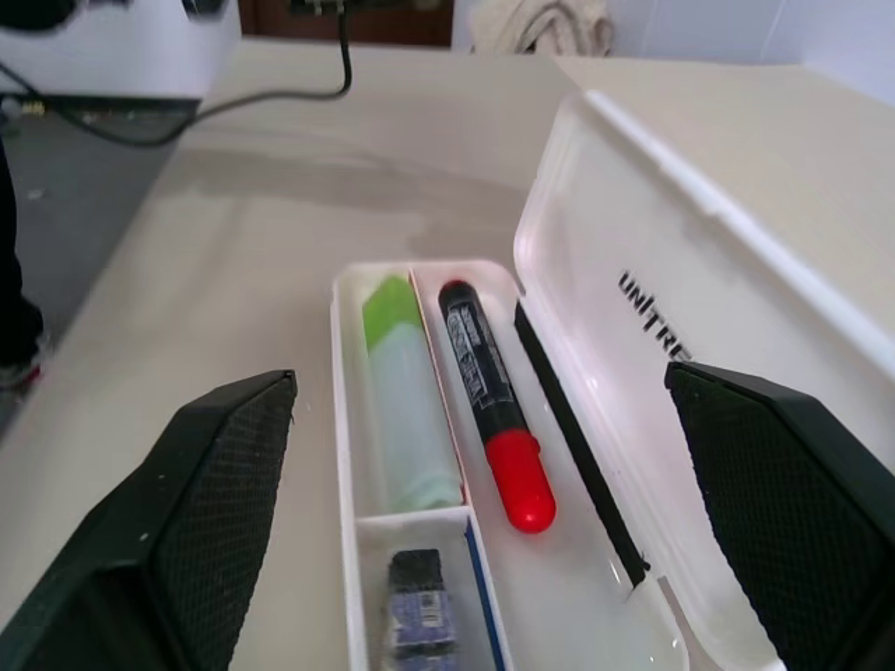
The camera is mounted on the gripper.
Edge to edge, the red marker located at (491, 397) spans 1.8 cm.
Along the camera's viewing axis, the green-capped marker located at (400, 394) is 20.9 cm out.
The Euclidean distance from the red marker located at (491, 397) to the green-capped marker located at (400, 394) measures 3.4 cm.
